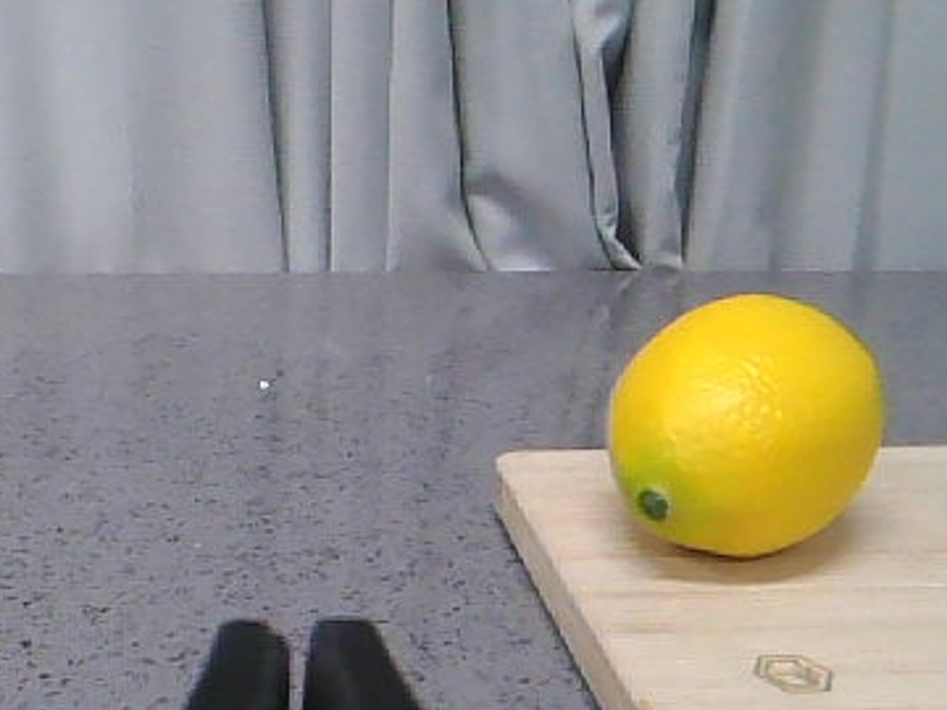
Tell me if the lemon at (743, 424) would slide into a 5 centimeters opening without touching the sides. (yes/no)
no
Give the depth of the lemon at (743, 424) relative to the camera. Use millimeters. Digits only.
328
